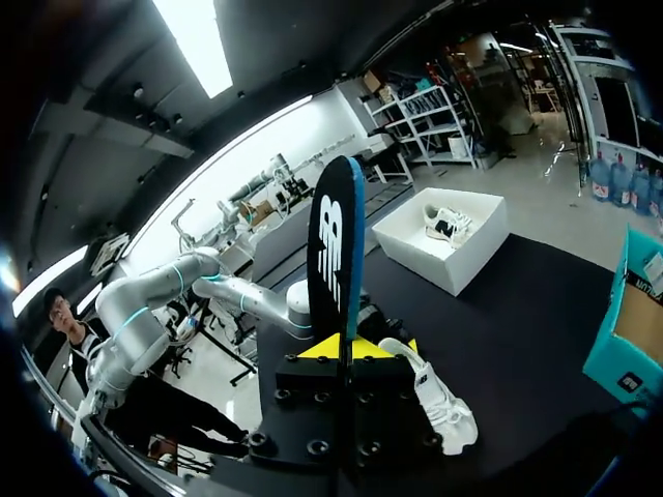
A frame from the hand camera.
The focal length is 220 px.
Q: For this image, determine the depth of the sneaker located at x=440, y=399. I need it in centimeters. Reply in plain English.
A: Seen from the camera, the sneaker located at x=440, y=399 lies at a depth of 27.6 centimetres.
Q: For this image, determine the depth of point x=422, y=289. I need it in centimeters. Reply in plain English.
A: Seen from the camera, point x=422, y=289 lies at a depth of 62.5 centimetres.
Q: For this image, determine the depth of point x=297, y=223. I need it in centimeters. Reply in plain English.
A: Seen from the camera, point x=297, y=223 lies at a depth of 209.6 centimetres.
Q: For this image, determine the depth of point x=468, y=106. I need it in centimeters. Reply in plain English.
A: Seen from the camera, point x=468, y=106 lies at a depth of 220.6 centimetres.
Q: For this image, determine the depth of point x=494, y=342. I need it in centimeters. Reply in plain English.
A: Seen from the camera, point x=494, y=342 lies at a depth of 37.1 centimetres.
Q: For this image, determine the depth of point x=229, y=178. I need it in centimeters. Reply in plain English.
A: Seen from the camera, point x=229, y=178 lies at a depth of 398.8 centimetres.
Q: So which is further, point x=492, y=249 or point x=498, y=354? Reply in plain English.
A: Measured from the camera, the farther of point x=492, y=249 and point x=498, y=354 is point x=492, y=249.
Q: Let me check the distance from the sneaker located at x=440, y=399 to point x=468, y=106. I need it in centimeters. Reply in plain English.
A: The Euclidean distance from the sneaker located at x=440, y=399 to point x=468, y=106 measures 344.0 centimetres.
